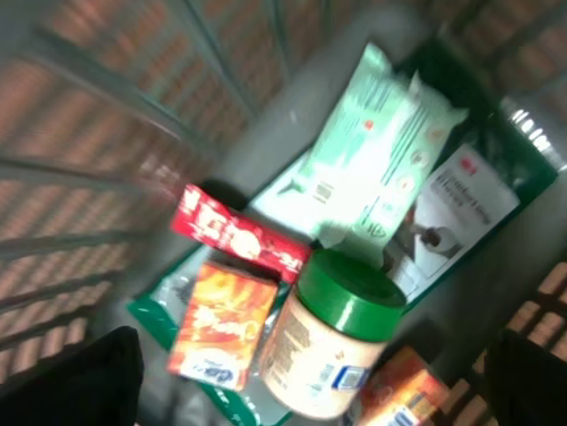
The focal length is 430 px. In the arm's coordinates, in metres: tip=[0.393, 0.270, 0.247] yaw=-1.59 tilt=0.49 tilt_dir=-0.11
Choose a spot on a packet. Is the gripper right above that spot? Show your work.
Packet: at (380, 160)
Spot straight below the gripper: (293, 258)
Error right in the image ≈ 0.058 m
Error up in the image ≈ 0.067 m
Image right, in the arm's axes = (cos(yaw), sin(yaw)) = (cos(-1.59), sin(-1.59)) = (-0.019, -1.000)
Image up, in the arm's axes = (-sin(yaw), cos(yaw)) = (1.000, -0.019)
Move = error right × image right + error up × image up = 0.058 × (-0.019, -1.000) + 0.067 × (1.000, -0.019) = (0.066, -0.059) m
Goal = tip + move = (0.393, 0.270) + (0.066, -0.059) = (0.459, 0.211) m
Length of the move = √(0.066² + (-0.059)²) = 0.089 m
Lined up (within 0.02 m)? 0.089 ≥ 0.02, so no
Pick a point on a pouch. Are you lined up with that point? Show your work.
Pouch: at (472, 199)
Spot straight below the gripper: (293, 258)
Error right in the image ≈ 0.130 m
Error up in the image ≈ 0.043 m
Image right, in the arm's axes = (cos(yaw), sin(yaw)) = (cos(-1.59), sin(-1.59)) = (-0.019, -1.000)
Image up, in the arm's axes = (-sin(yaw), cos(yaw)) = (1.000, -0.019)
Move = error right × image right + error up × image up = 0.130 × (-0.019, -1.000) + 0.043 × (1.000, -0.019) = (0.041, -0.131) m
Goal = tip + move = (0.393, 0.270) + (0.041, -0.131) = (0.434, 0.139) m
Length of the move = √(0.041² + (-0.131)²) = 0.137 m
Lined up (within 0.02 m)? 0.137 ≥ 0.02, so no
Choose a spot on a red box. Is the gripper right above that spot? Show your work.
Red box: at (235, 236)
Spot straight below the gripper: (293, 258)
Error right in the image ≈ -0.039 m
Error up in the image ≈ 0.014 m
Image right, in the arm's axes = (cos(yaw), sin(yaw)) = (cos(-1.59), sin(-1.59)) = (-0.019, -1.000)
Image up, in the arm's axes = (-sin(yaw), cos(yaw)) = (1.000, -0.019)
Move = error right × image right + error up × image up = -0.039 × (-0.019, -1.000) + 0.014 × (1.000, -0.019) = (0.015, 0.039) m
Goal = tip + move = (0.393, 0.270) + (0.015, 0.039) = (0.408, 0.309) m
Length of the move = √(0.015² + 0.039²) = 0.042 m
Lined up (within 0.02 m)? 0.042 ≥ 0.02, so no
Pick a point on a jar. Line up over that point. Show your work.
Jar: at (327, 338)
Spot straight below the gripper: (293, 258)
Error right in the image ≈ 0.019 m
Error up in the image ≈ -0.038 m
Image right, in the arm's axes = (cos(yaw), sin(yaw)) = (cos(-1.59), sin(-1.59)) = (-0.019, -1.000)
Image up, in the arm's axes = (-sin(yaw), cos(yaw)) = (1.000, -0.019)
Move = error right × image right + error up × image up = 0.019 × (-0.019, -1.000) + (-0.038) × (1.000, -0.019) = (-0.038, -0.018) m
Goal = tip + move = (0.393, 0.270) + (-0.038, -0.018) = (0.355, 0.252) m
Length of the move = √((-0.038)² + (-0.018)²) = 0.042 m
Lined up already (within 0.02 m)? 0.042 ≥ 0.02, so no
